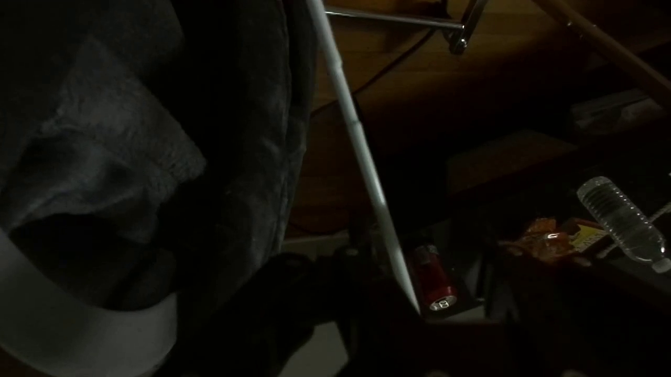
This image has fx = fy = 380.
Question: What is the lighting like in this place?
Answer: The place is very dimly lit, with much of it in deep shadow.

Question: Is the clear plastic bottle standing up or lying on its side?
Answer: The clear plastic bottle appears to be lying on its side.

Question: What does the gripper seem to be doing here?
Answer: It seems to be reaching toward a few items, perhaps to pick one up.

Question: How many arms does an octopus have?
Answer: Eight arms

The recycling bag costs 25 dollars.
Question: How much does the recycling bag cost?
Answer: The recycling bag costs 25 dollars.

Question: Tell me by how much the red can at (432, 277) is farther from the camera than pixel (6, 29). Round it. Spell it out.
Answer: Twenty-four inches.

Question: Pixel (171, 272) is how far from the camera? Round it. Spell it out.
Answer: Eight inches.

